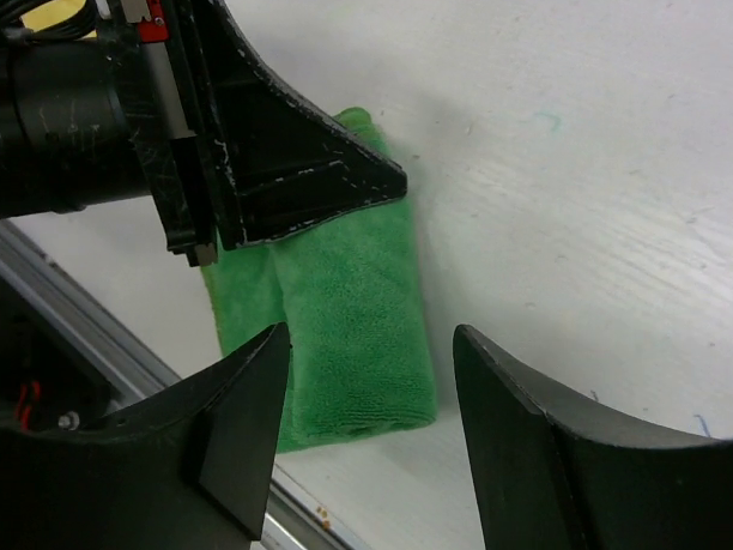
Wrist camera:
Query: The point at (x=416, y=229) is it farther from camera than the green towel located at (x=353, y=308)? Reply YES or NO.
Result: YES
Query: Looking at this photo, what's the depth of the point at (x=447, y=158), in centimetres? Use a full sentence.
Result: The distance from the camera to the point at (x=447, y=158) is 23.7 centimetres.
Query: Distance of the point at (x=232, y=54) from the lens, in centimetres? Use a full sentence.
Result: From where the picture was taken, the point at (x=232, y=54) is about 15.5 centimetres away.
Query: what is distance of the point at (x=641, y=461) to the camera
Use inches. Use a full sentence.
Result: The camera is separated from the point at (x=641, y=461) by 1.8 inches.
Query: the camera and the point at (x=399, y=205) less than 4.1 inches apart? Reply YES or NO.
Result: NO
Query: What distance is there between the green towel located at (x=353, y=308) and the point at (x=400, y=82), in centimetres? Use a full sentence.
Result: The Euclidean distance from the green towel located at (x=353, y=308) to the point at (x=400, y=82) measures 13.2 centimetres.
